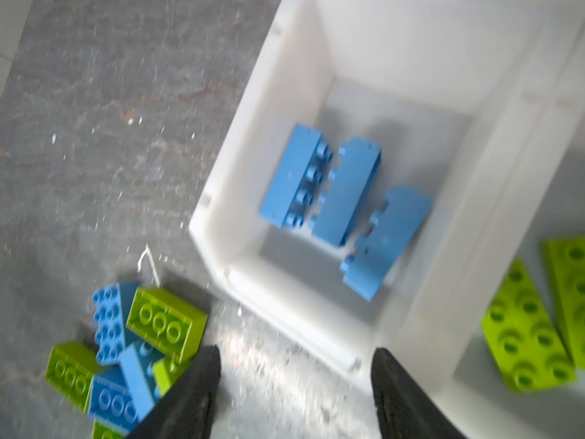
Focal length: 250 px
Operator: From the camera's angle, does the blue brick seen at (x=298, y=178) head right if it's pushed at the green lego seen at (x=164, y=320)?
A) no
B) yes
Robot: A
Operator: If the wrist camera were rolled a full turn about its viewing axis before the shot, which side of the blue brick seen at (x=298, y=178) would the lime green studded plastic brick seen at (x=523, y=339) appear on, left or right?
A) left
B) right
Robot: B
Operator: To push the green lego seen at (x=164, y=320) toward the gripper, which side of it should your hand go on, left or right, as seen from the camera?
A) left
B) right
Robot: A
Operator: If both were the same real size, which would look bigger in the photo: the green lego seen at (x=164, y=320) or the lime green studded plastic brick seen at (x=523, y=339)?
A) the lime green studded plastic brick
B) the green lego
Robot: A
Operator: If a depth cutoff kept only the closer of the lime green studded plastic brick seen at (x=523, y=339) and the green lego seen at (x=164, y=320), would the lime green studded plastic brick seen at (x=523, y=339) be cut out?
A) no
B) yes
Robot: A
